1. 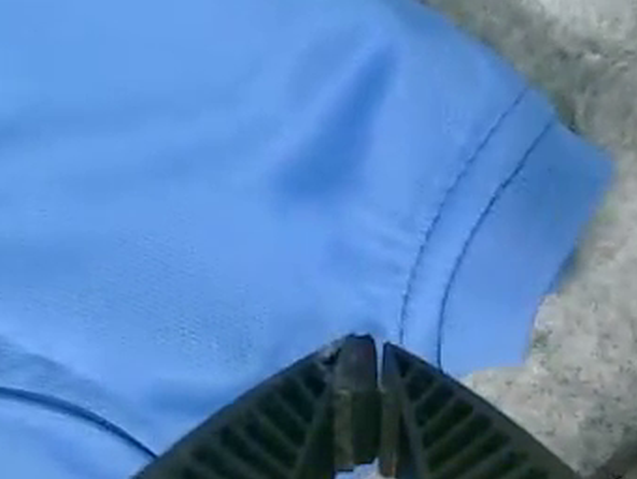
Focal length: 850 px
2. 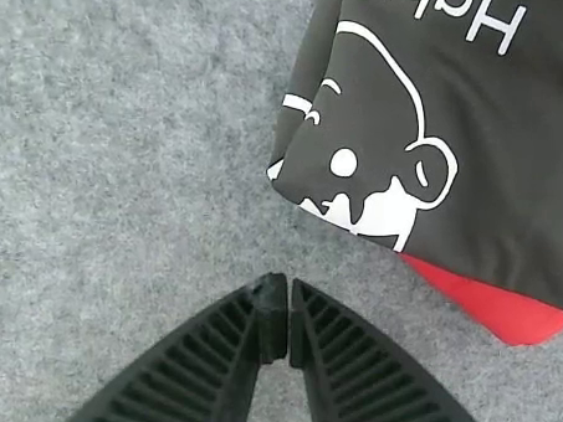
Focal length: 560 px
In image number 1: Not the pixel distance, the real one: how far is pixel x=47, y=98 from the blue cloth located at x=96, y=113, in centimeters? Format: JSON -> {"result_cm": 1.1}
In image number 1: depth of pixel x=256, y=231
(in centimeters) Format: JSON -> {"result_cm": 19.4}
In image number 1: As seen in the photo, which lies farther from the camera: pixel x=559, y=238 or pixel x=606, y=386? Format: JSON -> {"result": "pixel x=606, y=386"}
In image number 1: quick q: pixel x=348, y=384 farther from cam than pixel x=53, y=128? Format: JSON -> {"result": false}
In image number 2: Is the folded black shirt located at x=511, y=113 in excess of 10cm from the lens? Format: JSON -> {"result": true}
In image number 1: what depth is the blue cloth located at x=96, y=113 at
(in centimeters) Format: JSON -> {"result_cm": 19.0}
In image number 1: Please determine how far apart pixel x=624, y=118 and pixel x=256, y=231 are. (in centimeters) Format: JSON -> {"result_cm": 8.6}
